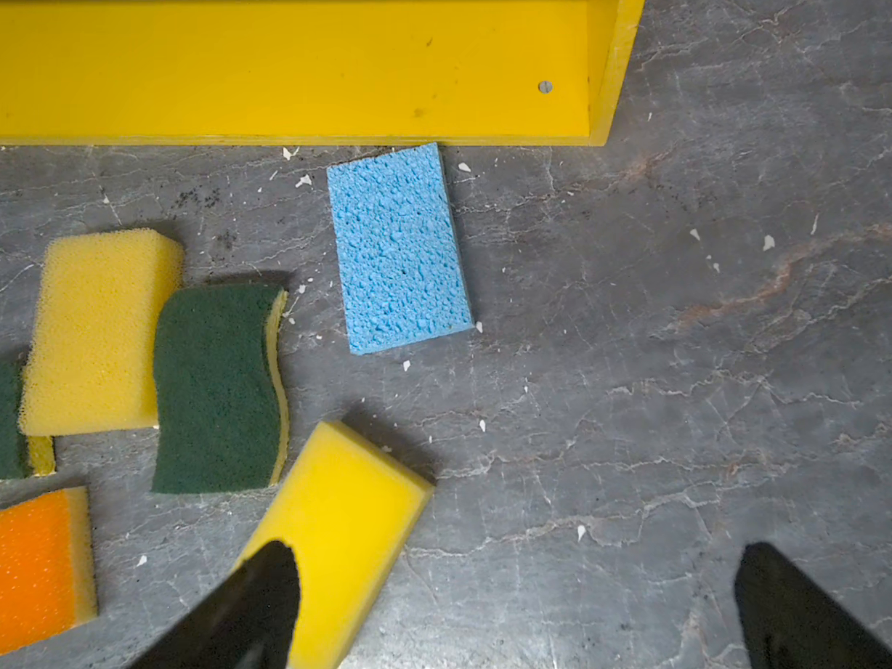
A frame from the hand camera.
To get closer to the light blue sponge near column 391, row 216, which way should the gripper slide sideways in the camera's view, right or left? left
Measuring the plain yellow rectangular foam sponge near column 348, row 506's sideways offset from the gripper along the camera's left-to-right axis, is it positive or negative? negative
